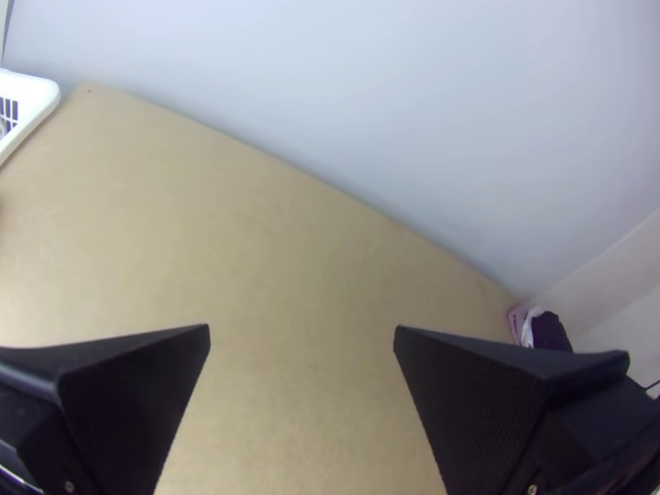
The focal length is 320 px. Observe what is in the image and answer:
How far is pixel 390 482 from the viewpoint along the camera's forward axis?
0.973 feet

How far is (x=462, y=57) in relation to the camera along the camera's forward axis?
1.482 ft

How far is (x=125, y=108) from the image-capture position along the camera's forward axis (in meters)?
0.36

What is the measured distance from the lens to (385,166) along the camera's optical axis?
639mm

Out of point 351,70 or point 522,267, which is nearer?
point 351,70

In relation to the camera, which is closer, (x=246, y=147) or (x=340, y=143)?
(x=246, y=147)

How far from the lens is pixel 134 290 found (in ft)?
0.83

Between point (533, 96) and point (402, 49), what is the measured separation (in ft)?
0.96

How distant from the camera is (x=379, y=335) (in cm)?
41.6

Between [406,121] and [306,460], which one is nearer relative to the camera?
[306,460]

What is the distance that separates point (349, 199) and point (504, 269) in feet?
2.29

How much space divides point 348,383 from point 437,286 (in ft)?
1.02

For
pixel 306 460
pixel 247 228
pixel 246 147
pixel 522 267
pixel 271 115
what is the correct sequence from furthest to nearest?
pixel 522 267
pixel 271 115
pixel 246 147
pixel 247 228
pixel 306 460

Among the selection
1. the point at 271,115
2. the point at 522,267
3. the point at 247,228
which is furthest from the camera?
the point at 522,267

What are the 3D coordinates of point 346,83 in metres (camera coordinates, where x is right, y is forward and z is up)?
(0.033, 0.501, 0.286)

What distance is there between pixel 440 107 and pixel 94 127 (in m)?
0.57

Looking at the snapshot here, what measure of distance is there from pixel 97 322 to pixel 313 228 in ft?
1.02

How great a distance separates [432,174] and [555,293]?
2.983 feet

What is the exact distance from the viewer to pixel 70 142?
0.28 m

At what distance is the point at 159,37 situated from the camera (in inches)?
15.82

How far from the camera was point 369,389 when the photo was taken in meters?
0.36

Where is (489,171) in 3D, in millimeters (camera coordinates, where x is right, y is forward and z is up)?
(366, 644, 172)

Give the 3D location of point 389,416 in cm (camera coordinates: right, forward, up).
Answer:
(7.8, 35.1, -21.0)
